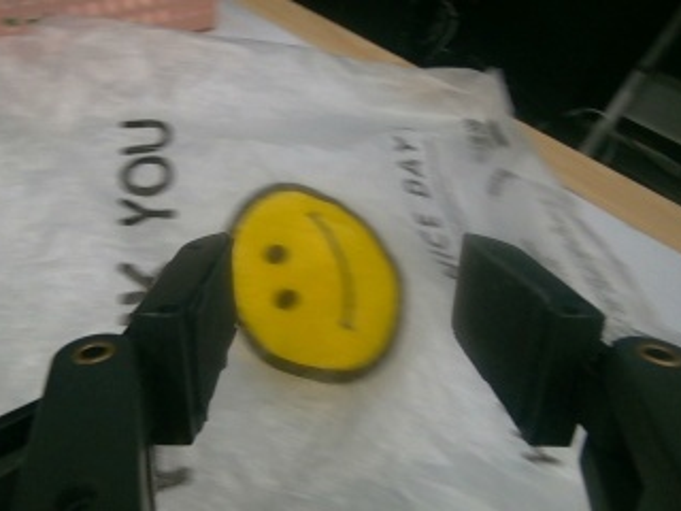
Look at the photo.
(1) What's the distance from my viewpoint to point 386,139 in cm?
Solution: About 30.0 centimeters
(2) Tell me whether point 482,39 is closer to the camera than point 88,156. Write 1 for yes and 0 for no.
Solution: 0
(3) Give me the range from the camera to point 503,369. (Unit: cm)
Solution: About 8.9 centimeters
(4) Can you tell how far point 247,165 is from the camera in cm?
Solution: About 27.3 centimeters
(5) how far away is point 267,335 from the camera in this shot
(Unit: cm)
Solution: About 20.5 centimeters
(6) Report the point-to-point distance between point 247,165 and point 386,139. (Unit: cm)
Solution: About 9.1 centimeters
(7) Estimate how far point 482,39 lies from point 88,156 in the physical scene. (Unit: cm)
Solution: About 189.2 centimeters
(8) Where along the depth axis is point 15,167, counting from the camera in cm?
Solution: About 26.4 centimeters
